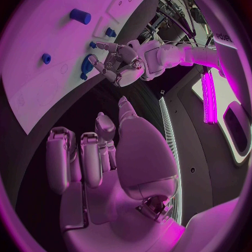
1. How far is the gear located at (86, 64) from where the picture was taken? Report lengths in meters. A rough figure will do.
around 0.18m
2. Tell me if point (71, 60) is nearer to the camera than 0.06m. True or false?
false
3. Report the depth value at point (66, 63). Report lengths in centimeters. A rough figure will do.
around 12cm
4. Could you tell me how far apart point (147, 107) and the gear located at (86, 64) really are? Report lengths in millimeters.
around 1588mm
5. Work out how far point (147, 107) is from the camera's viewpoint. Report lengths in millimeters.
around 1629mm
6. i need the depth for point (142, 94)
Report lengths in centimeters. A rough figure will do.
around 169cm
